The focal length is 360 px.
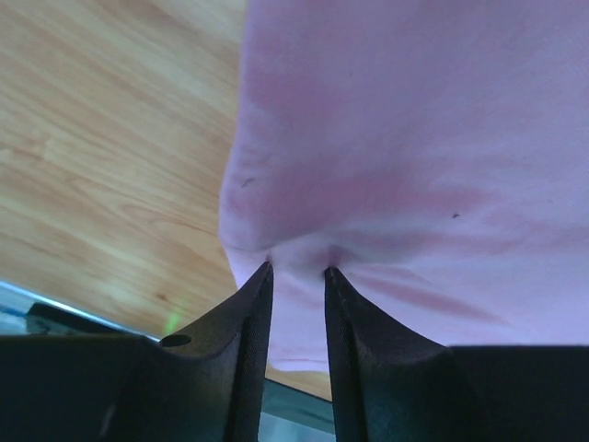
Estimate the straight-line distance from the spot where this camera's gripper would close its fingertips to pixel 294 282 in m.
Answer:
0.01

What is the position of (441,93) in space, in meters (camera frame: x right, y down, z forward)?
(0.032, -0.030, 0.081)

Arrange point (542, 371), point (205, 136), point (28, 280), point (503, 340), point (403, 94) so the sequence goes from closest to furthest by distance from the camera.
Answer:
point (542, 371) → point (403, 94) → point (205, 136) → point (503, 340) → point (28, 280)

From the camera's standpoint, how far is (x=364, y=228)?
122 millimetres

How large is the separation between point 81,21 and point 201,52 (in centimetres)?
2.9

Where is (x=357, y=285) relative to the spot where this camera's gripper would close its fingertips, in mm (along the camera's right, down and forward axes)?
(25, 6, 5)

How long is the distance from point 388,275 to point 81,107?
0.395 ft

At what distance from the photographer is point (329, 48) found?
0.08 metres

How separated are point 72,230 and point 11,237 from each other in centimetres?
4.8

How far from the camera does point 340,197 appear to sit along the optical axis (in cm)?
11.3

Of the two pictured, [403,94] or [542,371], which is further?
[403,94]

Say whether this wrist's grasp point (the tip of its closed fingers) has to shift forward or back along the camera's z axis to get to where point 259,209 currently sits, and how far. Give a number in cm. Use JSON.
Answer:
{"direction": "back", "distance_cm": 2.3}

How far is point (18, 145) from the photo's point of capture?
0.12m

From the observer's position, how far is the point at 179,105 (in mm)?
98

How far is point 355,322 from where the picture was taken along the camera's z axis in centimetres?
8.7

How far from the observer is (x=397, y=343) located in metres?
0.07

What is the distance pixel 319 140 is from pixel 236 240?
0.206ft

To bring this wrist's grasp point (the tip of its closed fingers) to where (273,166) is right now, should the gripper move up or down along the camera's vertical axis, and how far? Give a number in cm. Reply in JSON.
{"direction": "up", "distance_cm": 3.8}

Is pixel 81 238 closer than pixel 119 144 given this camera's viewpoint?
No

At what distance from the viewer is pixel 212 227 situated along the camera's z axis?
0.14 m

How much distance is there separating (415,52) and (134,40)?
0.213 ft

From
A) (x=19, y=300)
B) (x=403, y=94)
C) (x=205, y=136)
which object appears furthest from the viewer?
(x=19, y=300)

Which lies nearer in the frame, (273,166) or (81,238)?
(273,166)

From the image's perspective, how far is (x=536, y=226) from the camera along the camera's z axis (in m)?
0.11

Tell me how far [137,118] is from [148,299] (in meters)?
0.15

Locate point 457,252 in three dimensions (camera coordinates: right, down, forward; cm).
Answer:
(5.4, 1.0, 12.3)

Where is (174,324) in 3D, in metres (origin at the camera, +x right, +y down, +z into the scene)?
(-0.087, 0.070, 0.247)
